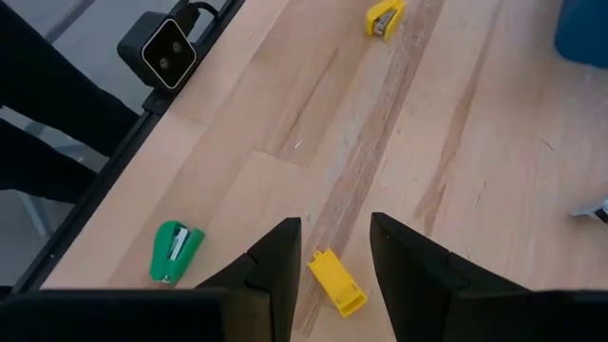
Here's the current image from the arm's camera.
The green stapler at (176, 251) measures 0.026 m across.
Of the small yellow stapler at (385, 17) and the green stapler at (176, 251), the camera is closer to the green stapler.
